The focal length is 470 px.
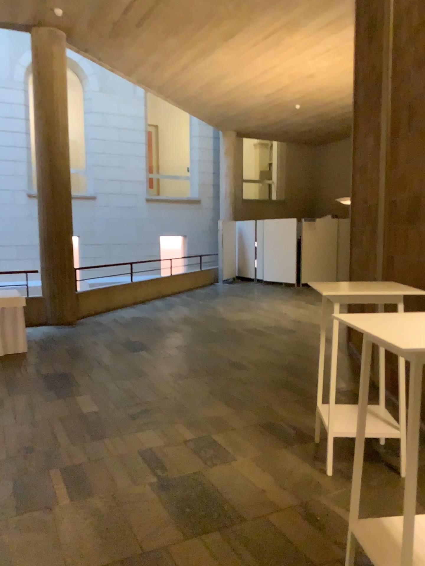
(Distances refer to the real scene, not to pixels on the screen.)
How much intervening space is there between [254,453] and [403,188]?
2633mm

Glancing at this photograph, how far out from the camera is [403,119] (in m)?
4.05

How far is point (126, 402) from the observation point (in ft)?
13.7

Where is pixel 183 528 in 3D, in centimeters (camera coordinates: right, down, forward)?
(-14, 130, 242)

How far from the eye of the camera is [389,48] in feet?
12.6

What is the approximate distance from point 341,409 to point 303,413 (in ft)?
4.09

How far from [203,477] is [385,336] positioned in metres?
1.79

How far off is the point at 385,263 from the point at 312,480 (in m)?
2.33

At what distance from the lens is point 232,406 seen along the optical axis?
13.3ft

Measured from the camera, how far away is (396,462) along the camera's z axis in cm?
302

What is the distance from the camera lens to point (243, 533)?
2.38 meters

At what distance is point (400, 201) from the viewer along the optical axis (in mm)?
4219

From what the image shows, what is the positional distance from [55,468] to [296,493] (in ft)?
5.01

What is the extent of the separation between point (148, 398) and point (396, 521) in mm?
2712

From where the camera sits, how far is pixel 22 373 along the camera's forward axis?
4.99 meters

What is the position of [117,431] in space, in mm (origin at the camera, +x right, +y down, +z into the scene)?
(-716, 1173, 3566)

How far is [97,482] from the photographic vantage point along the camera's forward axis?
9.36ft

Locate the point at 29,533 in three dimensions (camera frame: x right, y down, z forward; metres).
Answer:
(-0.93, 1.30, 2.38)
